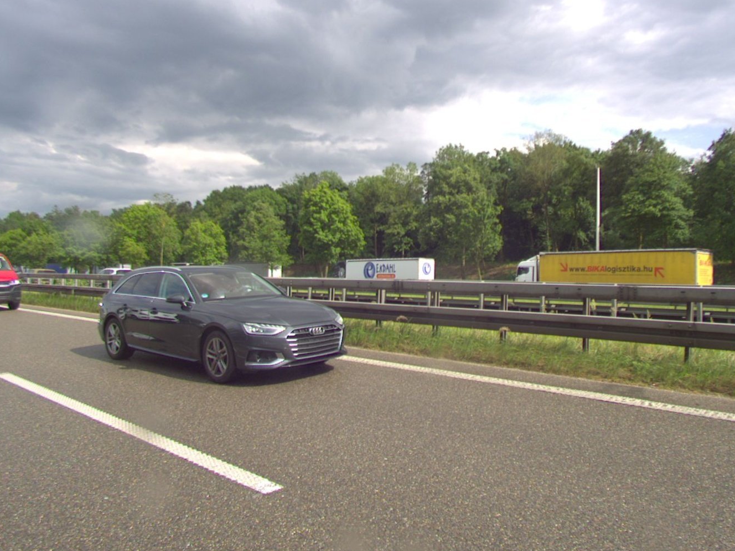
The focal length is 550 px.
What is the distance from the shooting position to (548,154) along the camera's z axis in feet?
214

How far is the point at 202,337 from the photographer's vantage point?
706 centimetres

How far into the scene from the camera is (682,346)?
21.7 ft

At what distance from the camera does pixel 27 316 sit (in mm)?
17381

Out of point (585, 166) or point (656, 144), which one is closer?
point (656, 144)

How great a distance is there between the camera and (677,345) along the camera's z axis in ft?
21.7

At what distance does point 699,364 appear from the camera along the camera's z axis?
6938mm

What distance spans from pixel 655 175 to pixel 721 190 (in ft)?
19.8

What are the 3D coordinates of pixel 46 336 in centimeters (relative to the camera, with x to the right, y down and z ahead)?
(-693, 126, 1226)

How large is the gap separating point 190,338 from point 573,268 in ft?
144

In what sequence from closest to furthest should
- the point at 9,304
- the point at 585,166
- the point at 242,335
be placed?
the point at 242,335 → the point at 9,304 → the point at 585,166

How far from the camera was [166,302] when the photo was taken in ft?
25.5

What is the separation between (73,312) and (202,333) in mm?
13373

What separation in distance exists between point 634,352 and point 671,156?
2026 inches

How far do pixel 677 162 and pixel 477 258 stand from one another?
25.8 m

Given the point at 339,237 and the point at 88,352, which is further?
the point at 339,237

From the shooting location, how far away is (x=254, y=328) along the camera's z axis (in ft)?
22.9

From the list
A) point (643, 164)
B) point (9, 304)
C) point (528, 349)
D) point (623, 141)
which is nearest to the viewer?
point (528, 349)

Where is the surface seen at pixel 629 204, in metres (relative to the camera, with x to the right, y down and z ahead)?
(24.69, -6.45, 50.87)

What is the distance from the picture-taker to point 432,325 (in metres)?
9.21

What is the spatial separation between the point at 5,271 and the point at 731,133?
190ft

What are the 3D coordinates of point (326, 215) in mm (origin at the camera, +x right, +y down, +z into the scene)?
(-3921, -5694, 53638)

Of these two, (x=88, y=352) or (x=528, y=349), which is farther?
(x=88, y=352)
